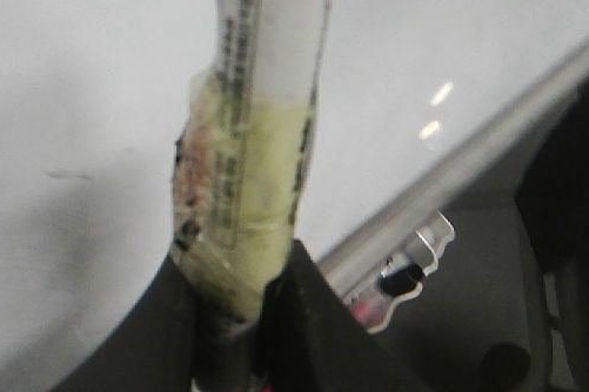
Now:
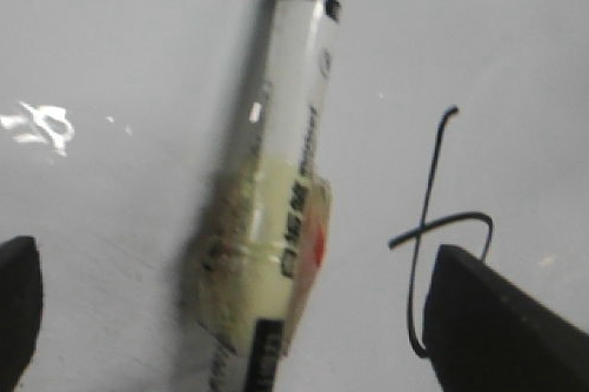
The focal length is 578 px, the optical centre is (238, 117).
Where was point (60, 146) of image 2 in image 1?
out of view
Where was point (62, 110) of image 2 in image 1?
out of view
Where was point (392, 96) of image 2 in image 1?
out of view
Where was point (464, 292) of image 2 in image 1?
on the gripper
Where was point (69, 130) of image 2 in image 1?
out of view
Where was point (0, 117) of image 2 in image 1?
out of view
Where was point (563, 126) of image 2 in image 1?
out of view
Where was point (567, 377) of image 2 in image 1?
on the gripper
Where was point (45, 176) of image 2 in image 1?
out of view
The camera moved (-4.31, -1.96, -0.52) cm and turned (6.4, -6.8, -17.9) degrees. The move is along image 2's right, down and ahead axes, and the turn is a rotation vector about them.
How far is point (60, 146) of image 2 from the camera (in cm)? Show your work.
Match in image 1: out of view, so can't triangulate
Depth ~ 12.6 cm
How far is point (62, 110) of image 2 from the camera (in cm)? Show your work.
Match in image 1: out of view, so can't triangulate
Depth ~ 12.5 cm
